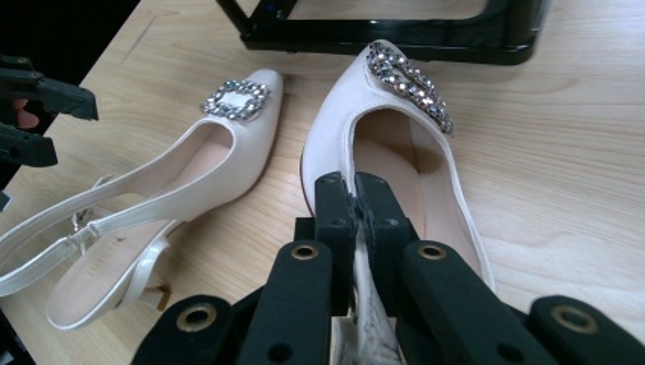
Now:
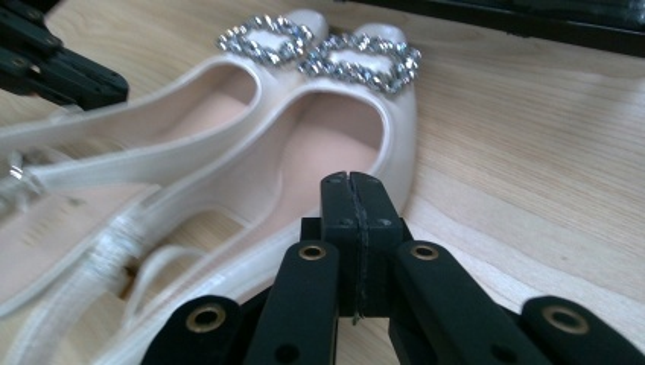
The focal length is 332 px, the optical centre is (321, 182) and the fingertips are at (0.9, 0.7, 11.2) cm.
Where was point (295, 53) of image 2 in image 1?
[256, 106]
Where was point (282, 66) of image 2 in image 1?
[248, 117]
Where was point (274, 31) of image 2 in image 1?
[240, 91]
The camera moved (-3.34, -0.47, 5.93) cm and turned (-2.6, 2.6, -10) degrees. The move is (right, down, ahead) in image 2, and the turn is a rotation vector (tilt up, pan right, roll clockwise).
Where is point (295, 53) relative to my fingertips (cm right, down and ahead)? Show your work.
Same point in image 1: (256, 106)
Lens distortion: small
Without the rotation = (256, 106) rotated by (2.6, -2.6, 10) degrees = (255, 78)
Shift in x = 255 − 295 = -40 px
Pixels from centre = 255 − 321 = -66 px
Depth = (focal length × move right − pixels from centre × move ahead) / shift = (332 × (-3.34) − (-66) × 5.93) / (-40) = (-1108.88 − (-391.38)) / (-40) = -717.5 / (-40) = 17.9 cm
Right of the camera = (x − centre x) × depth / focal length = (295 − 321) × 17.9 / 332 = -1.4 cm
Down from the camera = (y − centre y) × depth / focal length = (53 − 182) × 17.9 / 332 = -7.0 cm
Offset = (right, down, depth) − fingertips = (-1.4, -7.0, 17.9) − (0.9, 0.7, 11.2) = (-2.3, -7.7, 6.7) cm
Between the fingers? no
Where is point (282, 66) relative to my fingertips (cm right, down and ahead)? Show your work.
Same point in image 1: (248, 117)
Lens distortion: small
Without the rotation = (248, 117) rotated by (2.6, -2.6, 10) degrees = (245, 87)
Shift in x = 245 − 282 = -37 px
Pixels from centre = 245 − 321 = -76 px
Depth = (focal length × move right − pixels from centre × move ahead) / shift = (332 × (-3.34) − (-76) × 5.93) / (-37) = (-1108.88 − (-450.68)) / (-37) = -658.2 / (-37) = 17.8 cm
Right of the camera = (x − centre x) × depth / focal length = (282 − 321) × 17.8 / 332 = -2.1 cm
Down from the camera = (y − centre y) × depth / focal length = (66 − 182) × 17.8 / 332 = -6.2 cm
Offset = (right, down, depth) − fingertips = (-2.1, -6.2, 17.8) − (0.9, 0.7, 11.2) = (-3.0, -6.9, 6.6) cm
Between the fingers? no
